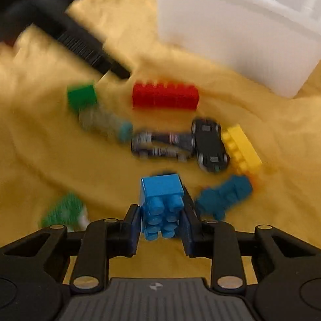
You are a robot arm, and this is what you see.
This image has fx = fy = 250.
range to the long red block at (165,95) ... 26.4 cm
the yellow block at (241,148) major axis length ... 6.0 cm
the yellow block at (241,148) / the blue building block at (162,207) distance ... 13.9 cm
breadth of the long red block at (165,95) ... 3.0 cm
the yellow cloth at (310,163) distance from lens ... 25.4 cm
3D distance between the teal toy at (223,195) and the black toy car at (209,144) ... 5.8 cm
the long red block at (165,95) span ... 7.5 cm
